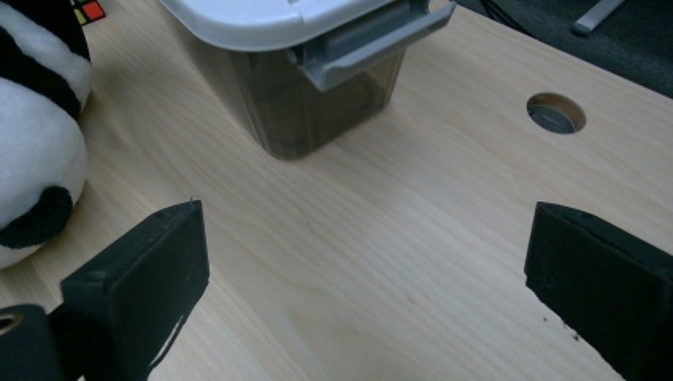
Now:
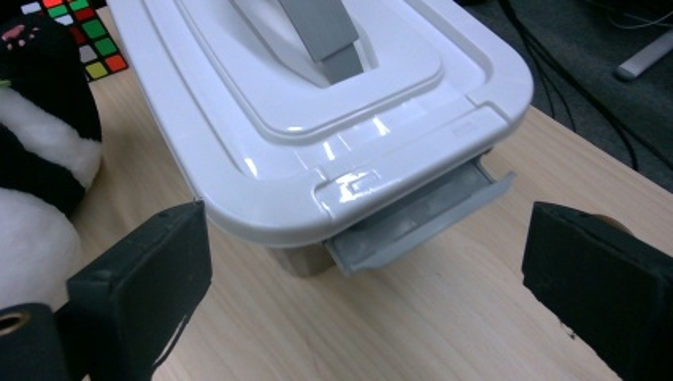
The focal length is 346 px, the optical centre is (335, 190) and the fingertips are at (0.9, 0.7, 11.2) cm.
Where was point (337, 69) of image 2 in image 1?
out of view
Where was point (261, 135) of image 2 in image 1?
out of view
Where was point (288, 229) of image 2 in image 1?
[264, 27]
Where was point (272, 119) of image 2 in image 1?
out of view
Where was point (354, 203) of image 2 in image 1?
[321, 9]
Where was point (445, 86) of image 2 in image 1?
out of view
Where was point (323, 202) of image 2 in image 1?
[296, 9]
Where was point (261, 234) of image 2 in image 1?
[242, 33]
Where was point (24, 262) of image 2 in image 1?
[37, 135]
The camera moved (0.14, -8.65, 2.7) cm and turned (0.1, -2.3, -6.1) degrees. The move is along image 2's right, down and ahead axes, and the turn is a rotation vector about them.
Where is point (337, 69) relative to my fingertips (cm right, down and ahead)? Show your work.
Match in image 1: out of view, so can't triangulate
Depth by eye ≈ 15.9 cm
Right of the camera = (x - centre x) · depth / focal length = (337 - 335) · 15.9 / 346 = 0.1 cm
Down from the camera = (y - centre y) · depth / focal length = (69 - 190) · 15.9 / 346 = -5.6 cm
From the fingertips = (right, down, depth) - fingertips = (0.1, -5.6, 15.9) - (0.9, 0.7, 11.2) = (-0.8, -6.3, 4.7) cm
Would closing now pinch that exact spot? no
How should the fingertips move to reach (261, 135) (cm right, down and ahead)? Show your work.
Match in image 1: out of view, so can't triangulate
Depth by eye ≈ 14.8 cm
Right of the camera = (x - centre x) · depth / focal length = (261 - 335) · 14.8 / 346 = -3.2 cm
Down from the camera = (y - centre y) · depth / focal length = (135 - 190) · 14.8 / 346 = -2.4 cm
From the fingertips = (right, down, depth) - fingertips = (-3.2, -2.4, 14.8) - (0.9, 0.7, 11.2) = (-4.1, -3.1, 3.6) cm
Would closing now pinch that exact spot? no
